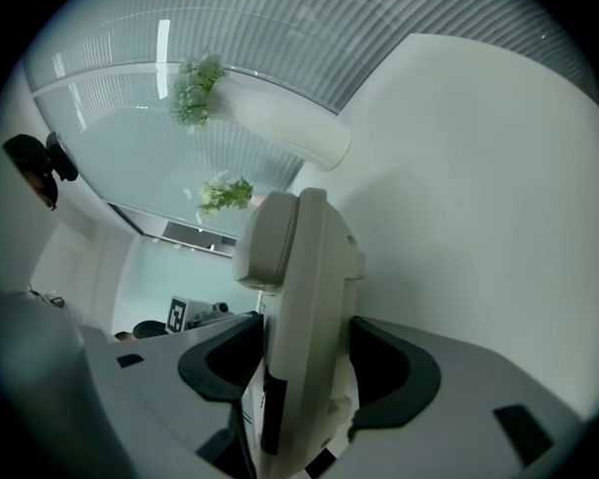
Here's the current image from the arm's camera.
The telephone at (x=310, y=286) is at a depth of 6.3 cm.
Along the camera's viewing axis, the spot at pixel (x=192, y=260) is 176.3 cm out.
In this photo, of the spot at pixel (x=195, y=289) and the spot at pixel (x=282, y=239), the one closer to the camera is the spot at pixel (x=282, y=239).
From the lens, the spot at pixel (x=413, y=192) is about 10.7 cm away.
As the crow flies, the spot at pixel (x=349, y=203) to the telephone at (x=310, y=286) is 16.2 cm.
